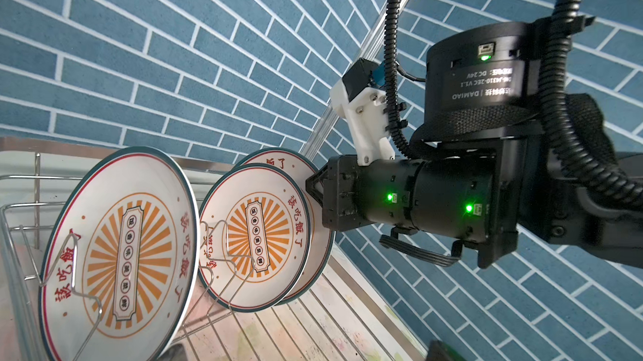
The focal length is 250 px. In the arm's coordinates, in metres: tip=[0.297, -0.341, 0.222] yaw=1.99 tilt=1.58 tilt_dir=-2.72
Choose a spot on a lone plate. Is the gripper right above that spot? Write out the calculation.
Lone plate: at (115, 266)
Spot straight below the gripper: below the image
Gap right in the image ~ -0.113 m
Gap up in the image ~ 0.117 m
Image right, in the arm's axes = (cos(yaw), sin(yaw)) = (cos(1.99), sin(1.99)) = (-0.407, 0.913)
Image up, in the arm's axes = (-sin(yaw), cos(yaw)) = (-0.913, -0.407)
Move = gap right * image right + gap up * image up = -0.113 * (-0.407, 0.913) + 0.117 * (-0.913, -0.407) = (-0.061, -0.151) m
New position = tip + move = (0.297, -0.341) + (-0.061, -0.151) = (0.236, -0.492) m
Length of the move = sqrt((-0.061)**2 + (-0.151)**2) = 0.163 m
Lined up (within 0.02 m)? 0.163 >= 0.02, so no
